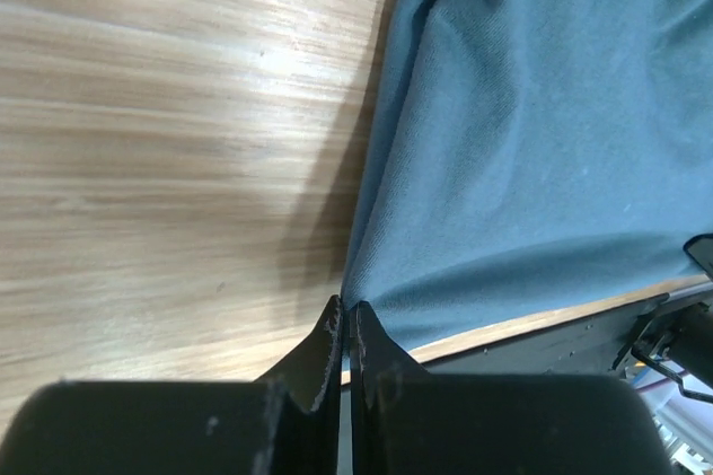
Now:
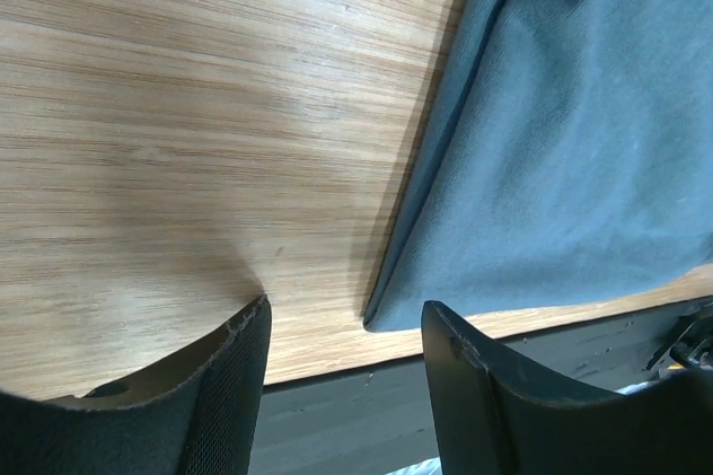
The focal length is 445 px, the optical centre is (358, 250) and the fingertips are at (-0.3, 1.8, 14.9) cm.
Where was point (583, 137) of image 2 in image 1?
[529, 155]
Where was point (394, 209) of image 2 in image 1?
[334, 237]
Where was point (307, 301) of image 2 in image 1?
[255, 333]
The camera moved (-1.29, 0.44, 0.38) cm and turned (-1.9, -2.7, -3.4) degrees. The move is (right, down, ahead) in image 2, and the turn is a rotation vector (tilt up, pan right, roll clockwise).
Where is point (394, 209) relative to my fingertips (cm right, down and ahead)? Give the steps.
In image 1: (334, 237)
Lens distortion: small
With the camera's turn undone = (334, 237) rotated by (1.9, 2.7, 3.4) degrees = (356, 221)
Parallax in x = 356 − 394 = -38 px
Pixels from centre = 356 − 358 = -2 px
Depth = (focal length × move right − pixels from centre × move ahead) ÷ parallax = (445 × (-1.29) − (-2) × 0.38) ÷ (-38) = (-574.05 − (-0.76)) ÷ (-38) = -573.29 ÷ (-38) = 15.1 cm
Right of the camera = (x − centre x) × depth ÷ focal length = (394 − 358) × 15.1 ÷ 445 = 1.2 cm
Down from the camera = (y − centre y) × depth ÷ focal length = (209 − 250) × 15.1 ÷ 445 = -1.4 cm
Offset = (right, down, depth) − fingertips = (1.2, -1.4, 15.1) − (-0.3, 1.8, 14.9) = (1.5, -3.2, 0.2) cm
Between the fingers? no
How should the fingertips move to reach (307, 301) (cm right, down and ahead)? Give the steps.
In image 1: (255, 333)
Lens distortion: small
With the camera's turn undone = (255, 333) rotated by (1.9, 2.7, 3.4) degrees = (273, 312)
Parallax in x = 273 − 307 = -34 px
Pixels from centre = 273 − 358 = -85 px
Depth = (focal length × move right − pixels from centre × move ahead) ÷ parallax = (445 × (-1.29) − (-85) × 0.38) ÷ (-34) = (-574.05 − (-32.3)) ÷ (-34) = -541.75 ÷ (-34) = 15.9 cm
Right of the camera = (x − centre x) × depth ÷ focal length = (307 − 358) × 15.9 ÷ 445 = -1.8 cm
Down from the camera = (y − centre y) × depth ÷ focal length = (301 − 250) × 15.9 ÷ 445 = 1.8 cm
Offset = (right, down, depth) − fingertips = (-1.8, 1.8, 15.9) − (-0.3, 1.8, 14.9) = (-1.5, 0.0, 1.0) cm
Between the fingers? maybe
